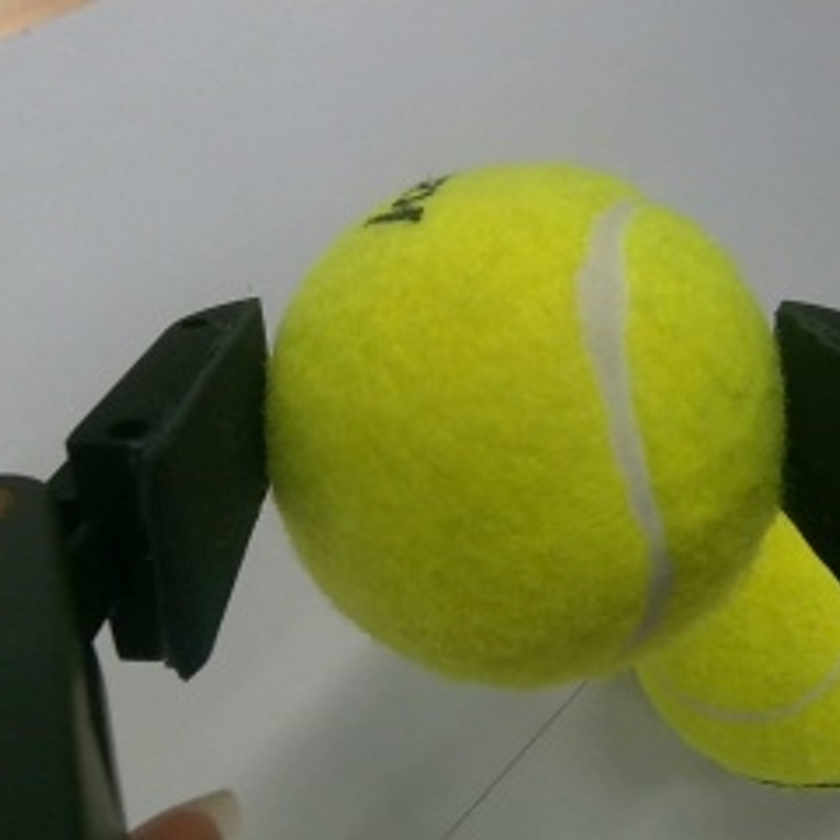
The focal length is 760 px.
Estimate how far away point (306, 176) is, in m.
0.25
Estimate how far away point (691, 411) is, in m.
0.07
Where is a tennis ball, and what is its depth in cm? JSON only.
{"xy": [526, 393], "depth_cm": 6.5}
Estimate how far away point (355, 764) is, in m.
0.17
